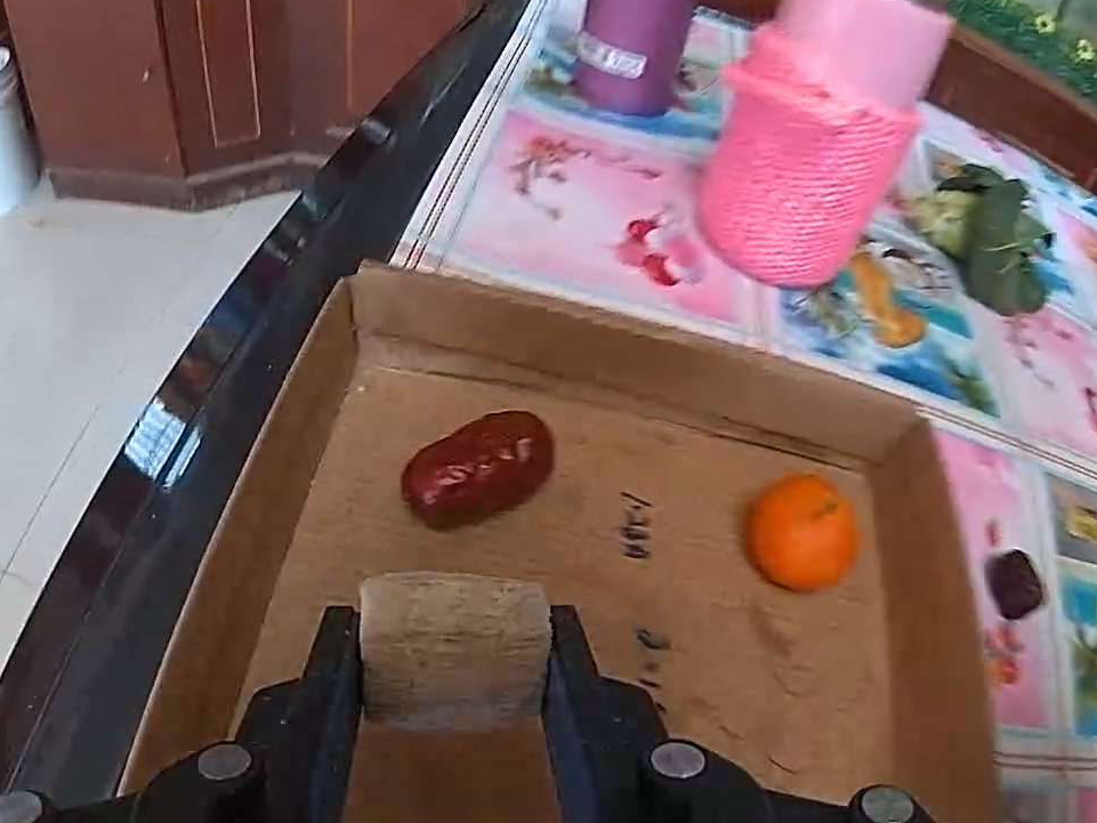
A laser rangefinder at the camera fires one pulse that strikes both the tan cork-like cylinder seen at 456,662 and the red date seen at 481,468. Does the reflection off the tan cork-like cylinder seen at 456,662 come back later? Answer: no
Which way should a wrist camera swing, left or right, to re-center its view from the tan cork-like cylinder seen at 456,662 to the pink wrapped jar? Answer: right
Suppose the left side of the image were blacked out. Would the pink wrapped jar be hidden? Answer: no
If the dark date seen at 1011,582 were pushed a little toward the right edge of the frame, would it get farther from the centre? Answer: yes
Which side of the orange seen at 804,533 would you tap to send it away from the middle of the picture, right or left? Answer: left
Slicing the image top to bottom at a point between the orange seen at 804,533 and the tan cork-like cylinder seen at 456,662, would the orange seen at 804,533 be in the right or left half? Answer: right
